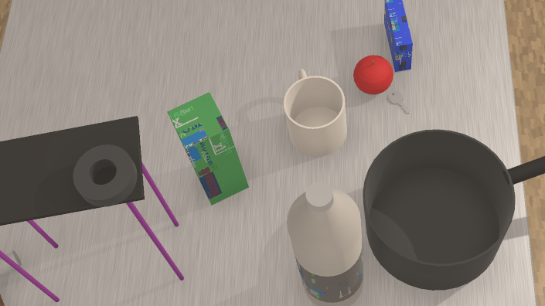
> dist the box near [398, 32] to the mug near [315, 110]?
It's about 17.8 centimetres.
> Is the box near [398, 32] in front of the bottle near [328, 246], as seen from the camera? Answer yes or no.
No
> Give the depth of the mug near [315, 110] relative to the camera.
Depth: 128.7 centimetres.
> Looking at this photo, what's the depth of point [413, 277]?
That's 110.2 centimetres.
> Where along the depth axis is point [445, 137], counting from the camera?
Close to 113.4 centimetres.
